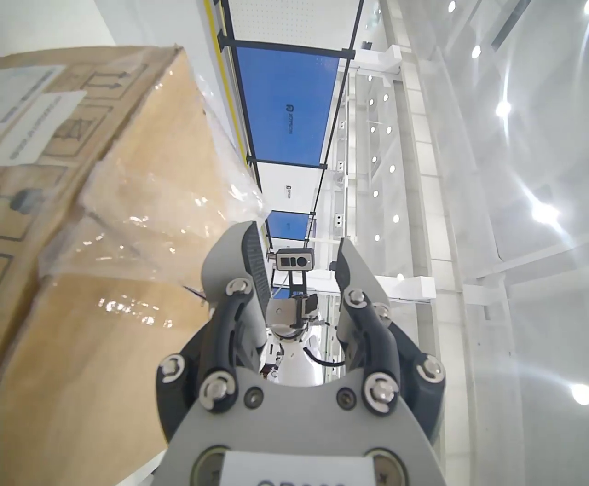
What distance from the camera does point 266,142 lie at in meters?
3.036

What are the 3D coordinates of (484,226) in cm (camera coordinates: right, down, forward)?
(329.6, -30.4, 378.5)

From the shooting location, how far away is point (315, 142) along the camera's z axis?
294.8cm

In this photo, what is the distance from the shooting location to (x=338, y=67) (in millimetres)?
2050

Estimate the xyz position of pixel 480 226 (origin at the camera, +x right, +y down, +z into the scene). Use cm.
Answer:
(327.8, -31.8, 386.0)

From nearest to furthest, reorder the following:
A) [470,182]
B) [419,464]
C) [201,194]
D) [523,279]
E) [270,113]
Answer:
[419,464] → [201,194] → [270,113] → [523,279] → [470,182]

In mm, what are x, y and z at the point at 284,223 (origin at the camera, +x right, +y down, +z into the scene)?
(-337, -462, 4994)

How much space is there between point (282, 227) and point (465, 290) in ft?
12.801

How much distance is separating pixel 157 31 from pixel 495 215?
4886 mm

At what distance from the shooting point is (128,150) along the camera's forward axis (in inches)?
3.78

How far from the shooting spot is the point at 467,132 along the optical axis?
3967 millimetres

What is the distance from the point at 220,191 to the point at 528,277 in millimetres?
4543

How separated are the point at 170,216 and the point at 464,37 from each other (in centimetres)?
621.9

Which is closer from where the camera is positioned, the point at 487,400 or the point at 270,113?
the point at 270,113

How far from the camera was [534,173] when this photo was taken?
2.931 metres

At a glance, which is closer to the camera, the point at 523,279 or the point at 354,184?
the point at 523,279

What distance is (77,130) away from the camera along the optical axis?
0.294 ft

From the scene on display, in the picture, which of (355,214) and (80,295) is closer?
(80,295)

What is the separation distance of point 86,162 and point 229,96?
9.200 feet

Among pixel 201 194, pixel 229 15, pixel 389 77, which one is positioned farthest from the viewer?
pixel 389 77

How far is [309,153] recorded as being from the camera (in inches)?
124.32

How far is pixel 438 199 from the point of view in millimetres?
4560

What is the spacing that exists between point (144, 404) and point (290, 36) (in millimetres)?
2621
